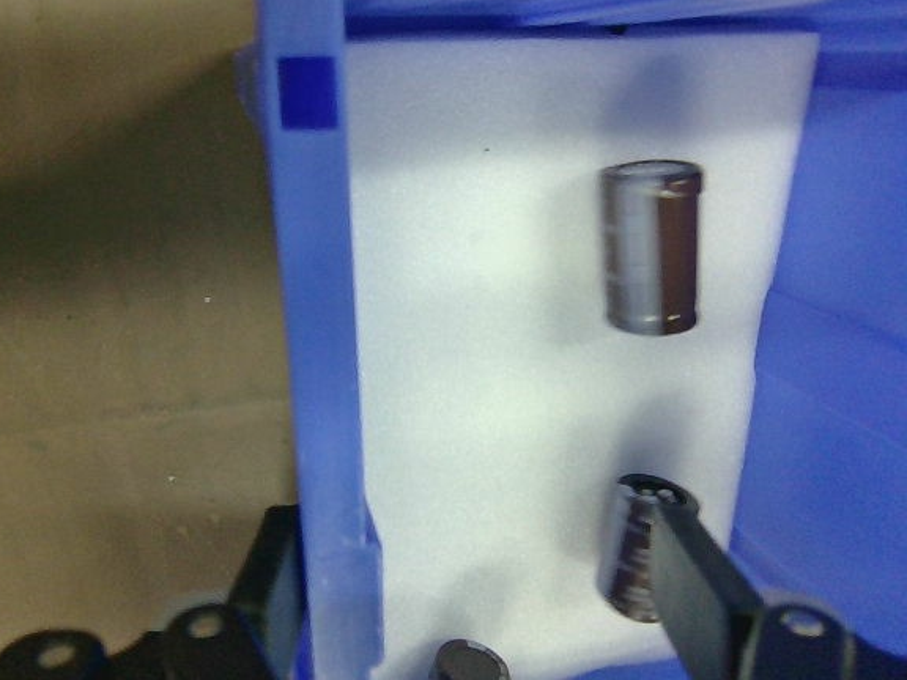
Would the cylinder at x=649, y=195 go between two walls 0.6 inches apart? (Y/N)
N
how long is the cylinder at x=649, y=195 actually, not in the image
~2.4 inches
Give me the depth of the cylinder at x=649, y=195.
~9.6 inches
